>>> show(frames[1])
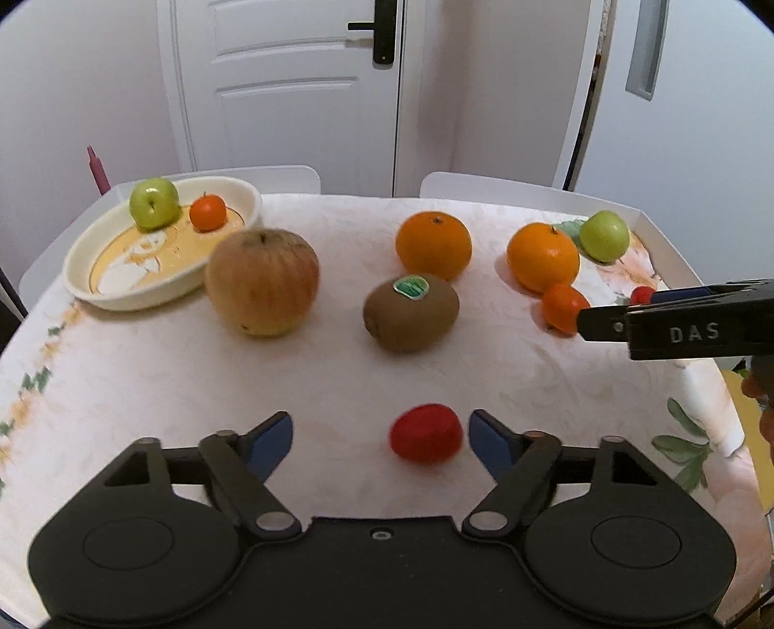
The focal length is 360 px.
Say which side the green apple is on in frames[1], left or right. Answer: left
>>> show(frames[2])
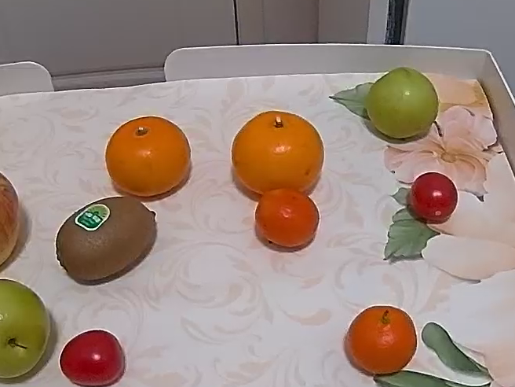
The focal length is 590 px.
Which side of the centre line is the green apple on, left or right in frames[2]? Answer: left
